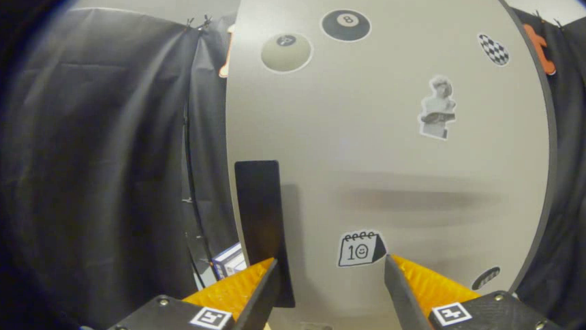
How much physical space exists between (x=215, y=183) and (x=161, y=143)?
0.284 m

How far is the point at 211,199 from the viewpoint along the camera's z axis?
2.830 ft

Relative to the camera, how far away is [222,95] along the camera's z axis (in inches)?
32.74

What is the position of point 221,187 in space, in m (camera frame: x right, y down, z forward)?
(-0.290, 0.100, 0.860)

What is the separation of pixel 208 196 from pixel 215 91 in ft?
1.575

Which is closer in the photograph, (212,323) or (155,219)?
(212,323)

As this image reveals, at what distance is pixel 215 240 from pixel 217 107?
0.625m

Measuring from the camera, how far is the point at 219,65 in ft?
2.667

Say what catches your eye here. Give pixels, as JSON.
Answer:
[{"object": "eight-ball", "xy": [345, 26]}, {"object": "small box", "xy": [227, 260]}, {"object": "small calendar", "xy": [360, 249]}, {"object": "pale cabinet door", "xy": [383, 178]}]

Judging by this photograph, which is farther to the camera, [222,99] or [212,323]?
[222,99]

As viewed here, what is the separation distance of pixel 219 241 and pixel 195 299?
88.4 centimetres

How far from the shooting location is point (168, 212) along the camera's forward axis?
0.697 metres

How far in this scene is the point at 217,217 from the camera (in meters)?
0.871

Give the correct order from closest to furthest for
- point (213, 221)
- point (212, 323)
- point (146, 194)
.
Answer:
1. point (212, 323)
2. point (146, 194)
3. point (213, 221)

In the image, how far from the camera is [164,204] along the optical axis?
0.691 m

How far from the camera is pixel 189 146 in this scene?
823 millimetres

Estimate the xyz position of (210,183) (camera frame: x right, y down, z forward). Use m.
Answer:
(-0.336, 0.082, 0.856)

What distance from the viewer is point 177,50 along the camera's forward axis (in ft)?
2.340
